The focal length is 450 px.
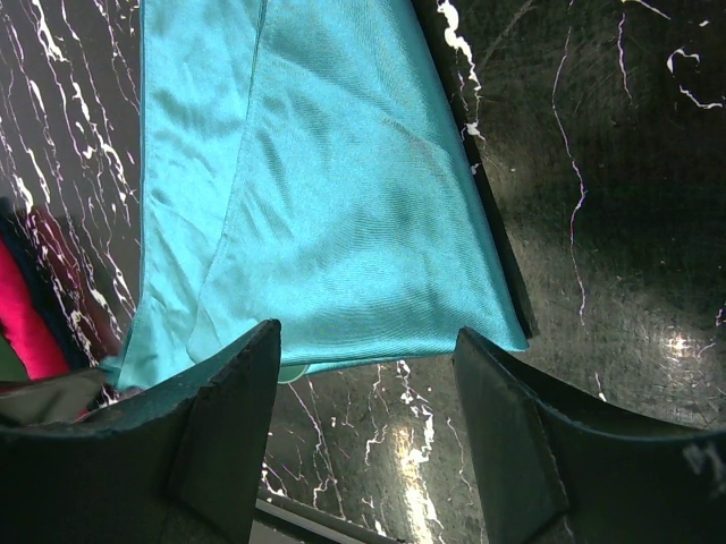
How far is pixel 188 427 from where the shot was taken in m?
0.076

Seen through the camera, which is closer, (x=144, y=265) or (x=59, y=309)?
(x=144, y=265)

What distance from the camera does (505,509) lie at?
93mm

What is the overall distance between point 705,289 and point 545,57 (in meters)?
0.102

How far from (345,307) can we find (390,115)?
3.99 inches

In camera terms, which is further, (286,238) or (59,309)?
(59,309)

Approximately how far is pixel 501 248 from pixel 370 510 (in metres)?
0.218

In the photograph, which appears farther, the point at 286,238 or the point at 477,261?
the point at 286,238

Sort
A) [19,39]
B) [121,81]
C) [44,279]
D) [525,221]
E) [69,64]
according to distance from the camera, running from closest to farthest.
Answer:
[525,221]
[121,81]
[69,64]
[19,39]
[44,279]

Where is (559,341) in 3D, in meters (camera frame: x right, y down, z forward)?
(0.085, 0.029, 0.195)

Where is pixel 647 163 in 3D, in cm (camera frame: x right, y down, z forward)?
(9.9, -4.0, 15.6)

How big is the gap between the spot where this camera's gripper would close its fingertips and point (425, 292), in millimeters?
70

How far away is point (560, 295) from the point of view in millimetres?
188

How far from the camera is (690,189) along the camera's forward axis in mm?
151

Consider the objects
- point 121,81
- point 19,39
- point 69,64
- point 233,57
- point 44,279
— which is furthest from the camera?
point 44,279

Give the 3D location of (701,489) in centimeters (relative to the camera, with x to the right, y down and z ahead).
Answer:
(3.3, 2.1, 4.3)

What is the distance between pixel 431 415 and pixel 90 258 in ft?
1.190

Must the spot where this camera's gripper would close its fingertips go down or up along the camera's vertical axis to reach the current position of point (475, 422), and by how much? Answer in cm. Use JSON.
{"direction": "down", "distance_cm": 2.0}

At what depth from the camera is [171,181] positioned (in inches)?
12.09

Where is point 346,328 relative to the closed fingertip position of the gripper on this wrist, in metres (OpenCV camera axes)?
(-0.010, 0.009, 0.093)

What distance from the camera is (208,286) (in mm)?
312

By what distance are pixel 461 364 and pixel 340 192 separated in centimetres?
12.2

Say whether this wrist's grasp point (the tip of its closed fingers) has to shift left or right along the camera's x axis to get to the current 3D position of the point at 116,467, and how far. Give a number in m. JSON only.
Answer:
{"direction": "left", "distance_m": 0.030}

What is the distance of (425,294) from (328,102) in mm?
104

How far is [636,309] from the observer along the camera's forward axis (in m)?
0.173

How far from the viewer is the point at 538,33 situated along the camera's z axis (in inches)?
6.33

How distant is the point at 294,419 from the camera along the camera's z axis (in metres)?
0.325
